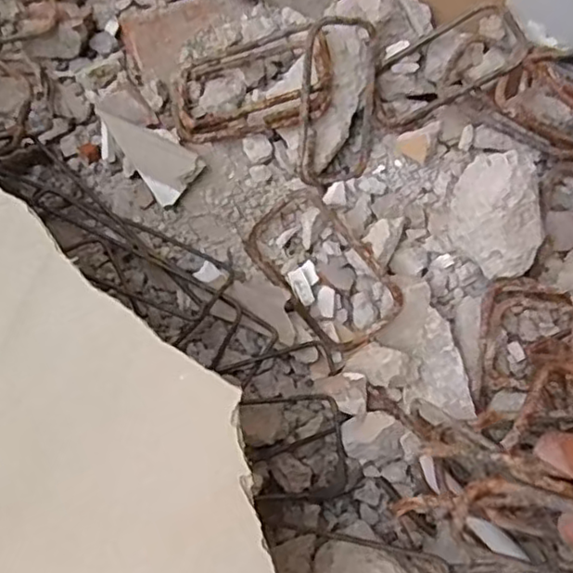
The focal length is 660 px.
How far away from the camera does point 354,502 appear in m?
0.546

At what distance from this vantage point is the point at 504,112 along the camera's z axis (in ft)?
2.014

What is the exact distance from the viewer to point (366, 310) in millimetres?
579

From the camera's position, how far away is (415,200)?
2.091ft

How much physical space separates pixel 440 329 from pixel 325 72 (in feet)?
0.848

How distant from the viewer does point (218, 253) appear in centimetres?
61.4

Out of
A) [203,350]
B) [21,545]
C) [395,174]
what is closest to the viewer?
[21,545]

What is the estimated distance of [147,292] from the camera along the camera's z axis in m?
0.587

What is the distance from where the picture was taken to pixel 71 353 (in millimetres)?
395

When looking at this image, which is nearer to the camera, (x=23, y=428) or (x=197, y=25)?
(x=23, y=428)

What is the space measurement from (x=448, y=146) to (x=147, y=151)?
0.294m

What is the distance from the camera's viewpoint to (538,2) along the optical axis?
63.1cm

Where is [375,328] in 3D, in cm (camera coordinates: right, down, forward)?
(7.6, 3.6, 56.6)

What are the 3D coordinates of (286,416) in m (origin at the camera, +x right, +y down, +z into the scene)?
(0.000, 0.113, 0.572)

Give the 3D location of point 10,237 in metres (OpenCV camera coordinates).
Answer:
(-0.175, -0.031, 0.411)

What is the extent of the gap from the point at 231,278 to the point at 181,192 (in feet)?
0.328

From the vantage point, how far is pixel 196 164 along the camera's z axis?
60.6 centimetres

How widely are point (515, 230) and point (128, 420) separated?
348mm

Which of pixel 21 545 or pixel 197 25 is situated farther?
pixel 197 25

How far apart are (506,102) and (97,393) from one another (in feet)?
1.477

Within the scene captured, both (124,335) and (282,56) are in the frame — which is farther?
(282,56)

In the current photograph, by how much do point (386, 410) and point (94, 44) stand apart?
46.9 centimetres

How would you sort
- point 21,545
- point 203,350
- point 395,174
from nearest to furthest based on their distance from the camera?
point 21,545
point 203,350
point 395,174
